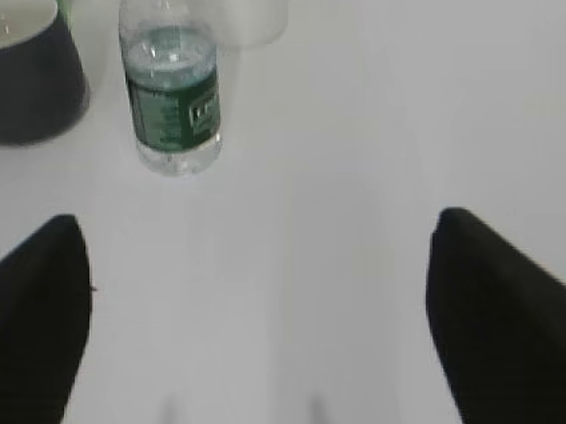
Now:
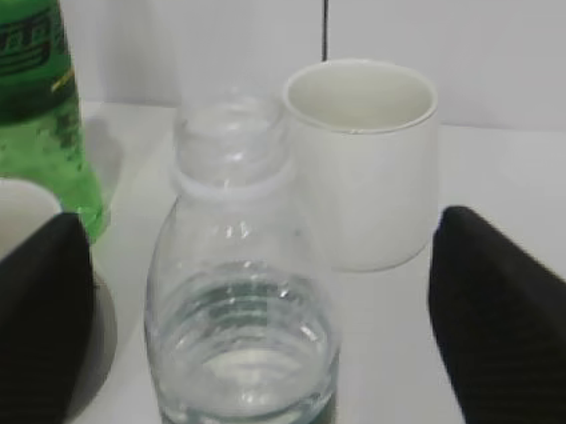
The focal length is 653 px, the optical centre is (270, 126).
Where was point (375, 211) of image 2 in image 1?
[248, 7]
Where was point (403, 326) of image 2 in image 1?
[265, 73]
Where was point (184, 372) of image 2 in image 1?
[142, 52]
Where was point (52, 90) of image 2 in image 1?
out of view
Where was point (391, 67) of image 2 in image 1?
out of view
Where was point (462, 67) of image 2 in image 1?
out of view
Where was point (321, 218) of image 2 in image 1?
[214, 14]
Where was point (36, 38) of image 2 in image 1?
out of view
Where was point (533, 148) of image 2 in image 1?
out of view
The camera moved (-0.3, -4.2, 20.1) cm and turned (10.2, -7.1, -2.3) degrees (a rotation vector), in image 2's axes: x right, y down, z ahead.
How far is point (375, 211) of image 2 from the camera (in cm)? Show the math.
In image 1: (248, 7)
Lens distortion: small
Corrected for the turn = (248, 7) rotated by (-10.2, 7.1, 2.3) degrees = (331, 125)
Disparity in y = 125 - 211 = -86 px
Pixels from centre = 125 - 126 = -1 px
Depth = (focal length * move down - pixels from centre * move ahead) / disparity = (653 * (-4.2) - (-1) * 20.1) / (-86) = (-2742.6 - (-20.1)) / (-86) = -2722.5 / (-86) = 31.7 cm
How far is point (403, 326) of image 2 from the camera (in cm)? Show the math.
In image 1: (265, 73)
Lens distortion: small
Corrected for the turn = (265, 73) rotated by (-10.2, 7.1, 2.3) degrees = (346, 191)
Disparity in y = 191 - 326 = -135 px
Pixels from centre = 191 - 126 = 65 px
Depth = (focal length * move down - pixels from centre * move ahead) / disparity = (653 * (-4.2) - 65 * 20.1) / (-135) = (-2742.6 - 1306.5) / (-135) = -4049.1 / (-135) = 30.0 cm
